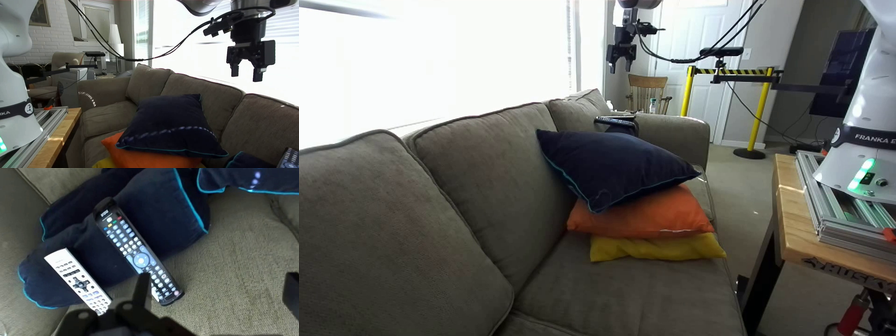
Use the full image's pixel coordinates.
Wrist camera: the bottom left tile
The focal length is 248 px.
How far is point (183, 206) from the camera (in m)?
0.404
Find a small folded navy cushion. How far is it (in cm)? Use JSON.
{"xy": [167, 217], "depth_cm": 41.0}
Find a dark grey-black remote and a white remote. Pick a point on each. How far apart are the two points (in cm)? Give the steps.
Dark grey-black remote: at (137, 251), depth ≈ 40.9 cm
White remote: at (77, 282), depth ≈ 43.8 cm
Difference across the image ≈ 12.1 cm
Depth difference = 43.8 - 40.9 = 2.9 cm
Distance = √(difference across the image² + depth difference²) = √(12.1² + 2.9²) = 12.4 cm
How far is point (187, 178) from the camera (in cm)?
42.2
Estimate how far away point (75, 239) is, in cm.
46.4
